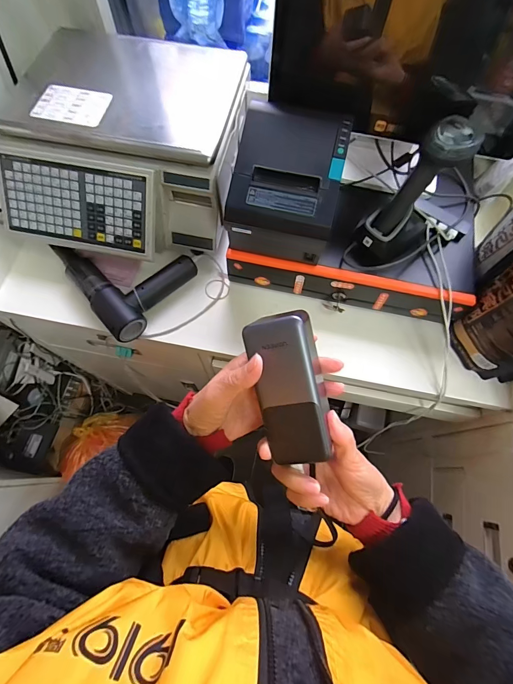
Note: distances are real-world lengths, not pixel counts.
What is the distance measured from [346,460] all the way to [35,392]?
46.18 inches

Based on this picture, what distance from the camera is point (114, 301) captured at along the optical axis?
566 mm

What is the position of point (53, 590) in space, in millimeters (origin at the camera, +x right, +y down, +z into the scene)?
(-155, 189, 266)

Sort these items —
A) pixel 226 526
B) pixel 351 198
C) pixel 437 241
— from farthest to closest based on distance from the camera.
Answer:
pixel 351 198
pixel 437 241
pixel 226 526

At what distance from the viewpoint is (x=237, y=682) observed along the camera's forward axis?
0.175 m

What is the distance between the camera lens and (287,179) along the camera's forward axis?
1.517 feet

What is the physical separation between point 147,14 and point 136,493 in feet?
3.555

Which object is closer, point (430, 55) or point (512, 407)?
point (512, 407)

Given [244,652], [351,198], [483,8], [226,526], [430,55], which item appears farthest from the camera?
[483,8]

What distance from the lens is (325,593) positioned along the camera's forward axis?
34.3 centimetres

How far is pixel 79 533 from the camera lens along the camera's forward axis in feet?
0.919

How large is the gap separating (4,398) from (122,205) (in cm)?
87.5

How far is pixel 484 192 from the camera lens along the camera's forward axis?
59.5 centimetres

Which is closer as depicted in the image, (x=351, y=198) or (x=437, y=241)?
(x=437, y=241)

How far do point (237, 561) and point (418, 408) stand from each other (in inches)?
18.13

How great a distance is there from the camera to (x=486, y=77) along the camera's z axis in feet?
4.221

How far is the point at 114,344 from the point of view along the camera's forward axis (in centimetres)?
68.2

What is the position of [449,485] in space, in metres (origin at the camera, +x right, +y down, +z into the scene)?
(0.399, 0.296, 0.719)

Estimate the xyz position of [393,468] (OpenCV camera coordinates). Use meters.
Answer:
(0.376, 0.345, 0.950)

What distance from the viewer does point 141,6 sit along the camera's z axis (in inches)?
31.45

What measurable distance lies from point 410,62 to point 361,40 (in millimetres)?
246

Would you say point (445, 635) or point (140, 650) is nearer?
point (140, 650)

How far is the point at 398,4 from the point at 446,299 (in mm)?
764
